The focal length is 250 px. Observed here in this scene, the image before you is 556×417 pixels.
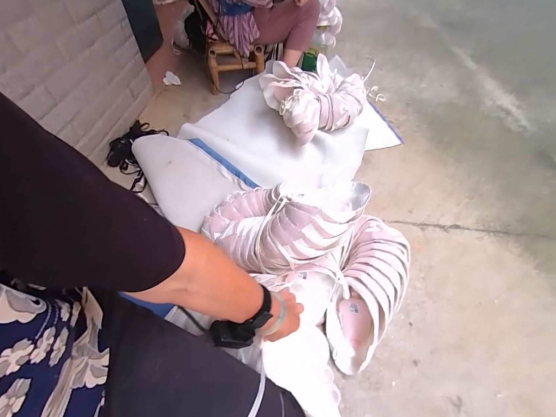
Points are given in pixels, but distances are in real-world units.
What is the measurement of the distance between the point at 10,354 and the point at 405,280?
708mm

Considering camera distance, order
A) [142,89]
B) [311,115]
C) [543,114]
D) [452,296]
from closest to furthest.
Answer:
[452,296] → [311,115] → [142,89] → [543,114]

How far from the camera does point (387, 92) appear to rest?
1.47 metres

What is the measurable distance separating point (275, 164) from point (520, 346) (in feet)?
3.21

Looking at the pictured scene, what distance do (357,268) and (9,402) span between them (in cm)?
63.5

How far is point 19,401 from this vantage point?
163 mm

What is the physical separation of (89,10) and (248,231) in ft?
3.07

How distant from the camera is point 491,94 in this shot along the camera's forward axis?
1545 mm

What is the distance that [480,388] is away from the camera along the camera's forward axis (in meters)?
0.63

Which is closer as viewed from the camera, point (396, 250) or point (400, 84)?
point (396, 250)

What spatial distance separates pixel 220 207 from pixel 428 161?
934mm

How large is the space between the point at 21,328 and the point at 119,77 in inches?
46.01

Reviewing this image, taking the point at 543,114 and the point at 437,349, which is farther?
the point at 543,114

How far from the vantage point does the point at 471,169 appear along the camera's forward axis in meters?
1.10

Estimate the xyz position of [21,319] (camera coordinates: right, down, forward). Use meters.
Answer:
(-0.158, 0.068, 0.155)

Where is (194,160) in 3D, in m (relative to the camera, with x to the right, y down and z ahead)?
(-0.335, -0.192, 1.014)

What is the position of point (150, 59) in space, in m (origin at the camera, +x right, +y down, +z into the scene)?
(-0.812, -0.945, 1.601)

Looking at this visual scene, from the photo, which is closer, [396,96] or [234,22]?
[234,22]

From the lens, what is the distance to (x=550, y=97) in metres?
1.49

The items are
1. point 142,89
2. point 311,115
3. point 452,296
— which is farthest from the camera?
point 142,89

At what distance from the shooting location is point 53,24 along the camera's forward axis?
75.6 cm

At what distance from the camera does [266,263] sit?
0.62 m

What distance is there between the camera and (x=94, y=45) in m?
0.90
